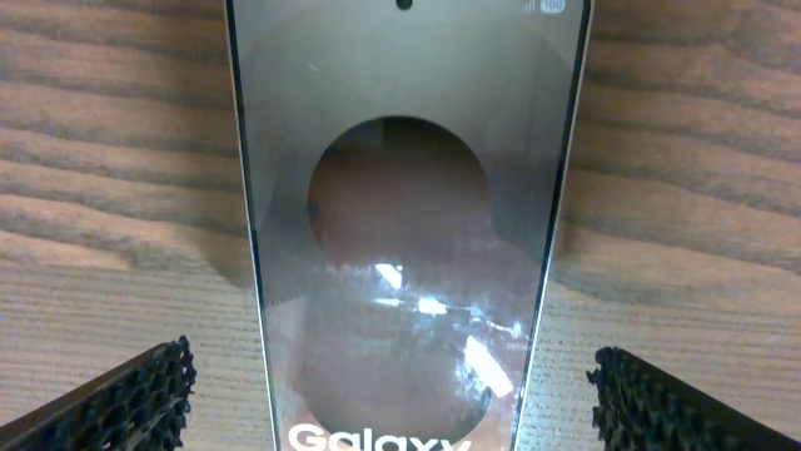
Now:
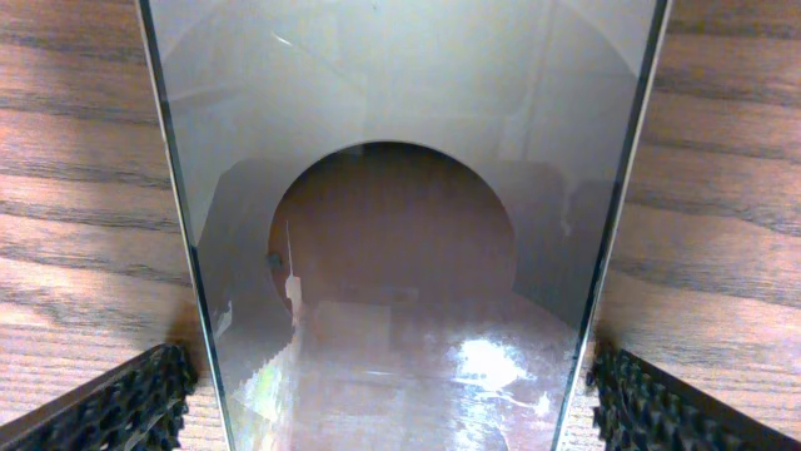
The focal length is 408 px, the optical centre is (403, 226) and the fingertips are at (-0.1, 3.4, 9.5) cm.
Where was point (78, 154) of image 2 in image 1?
[167, 131]
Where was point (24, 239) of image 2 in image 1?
[117, 197]
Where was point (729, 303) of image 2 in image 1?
[663, 251]
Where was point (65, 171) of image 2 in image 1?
[156, 143]
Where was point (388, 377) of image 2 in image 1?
[396, 306]
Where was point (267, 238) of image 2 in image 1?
[307, 192]
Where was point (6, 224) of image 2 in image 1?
[106, 185]
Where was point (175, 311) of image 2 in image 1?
[230, 256]
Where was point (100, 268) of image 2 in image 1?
[173, 221]
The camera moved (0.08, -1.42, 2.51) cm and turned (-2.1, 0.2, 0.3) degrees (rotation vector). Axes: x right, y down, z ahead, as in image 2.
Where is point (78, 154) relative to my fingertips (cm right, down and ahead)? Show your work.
In image 1: (167, 131)
Lens distortion: small
With the camera's turn undone = (167, 131) rotated by (2.1, -0.2, -0.3) degrees = (162, 116)
Disparity in x = 162 − 78 = 84 px
Pixels from centre = 162 − 403 = -241 px
Depth = (focal length × move right − pixels from centre × move ahead) ÷ disparity = (408 × 0.08 − (-241) × 2.51) ÷ 84 = (32.64 − (-604.91)) ÷ 84 = 637.55 ÷ 84 = 7.6 cm
Right of the camera ≈ -6.2 cm
Down from the camera ≈ -1.3 cm
Offset = (right, down, depth) − fingertips = (-6.2, -1.3, 7.6) − (-0.1, 3.4, 9.5) = (-6.1, -4.7, -1.9) cm
If I closed now, would that point be between the fingertips? no
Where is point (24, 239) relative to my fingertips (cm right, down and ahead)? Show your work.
In image 1: (117, 197)
Lens distortion: small
With the camera's turn undone = (117, 197) rotated by (2.1, -0.2, -0.3) degrees = (114, 183)
Disparity in x = 114 − 24 = 90 px
Pixels from centre = 114 − 403 = -289 px
Depth = (focal length × move right − pixels from centre × move ahead) ÷ disparity = (408 × 0.08 − (-289) × 2.51) ÷ 90 = (32.64 − (-725.39)) ÷ 90 = 758.03 ÷ 90 = 8.4 cm
Right of the camera = (x − centre x) × depth ÷ focal length = (24 − 403) × 8.4 ÷ 408 = -7.8 cm
Down from the camera = (y − centre y) × depth ÷ focal length = (239 − 226) × 8.4 ÷ 408 = 0.3 cm
Offset = (right, down, depth) − fingertips = (-7.8, 0.3, 8.4) − (-0.1, 3.4, 9.5) = (-7.7, -3.1, -1.1) cm
If I closed now, would that point be between the fingertips? no
